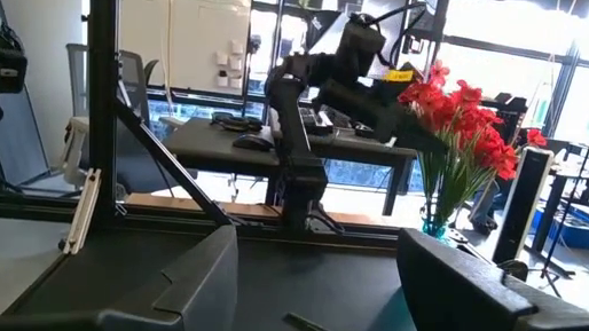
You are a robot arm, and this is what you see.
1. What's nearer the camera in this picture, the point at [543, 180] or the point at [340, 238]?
The point at [340, 238]
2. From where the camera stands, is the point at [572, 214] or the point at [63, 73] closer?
The point at [63, 73]
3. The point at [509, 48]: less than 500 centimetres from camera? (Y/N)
Y
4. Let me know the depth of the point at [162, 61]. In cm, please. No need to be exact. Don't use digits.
Three hundred twenty-five centimetres
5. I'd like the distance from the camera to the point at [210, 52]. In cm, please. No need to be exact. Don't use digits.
Three hundred thirty-one centimetres
